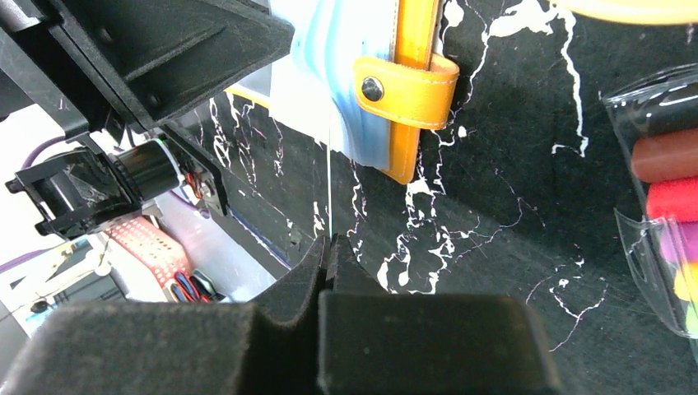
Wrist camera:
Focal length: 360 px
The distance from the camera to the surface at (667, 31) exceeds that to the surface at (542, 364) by 58 mm.
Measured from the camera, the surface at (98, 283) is 2394 mm away.
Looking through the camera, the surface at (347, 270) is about 100 mm away.
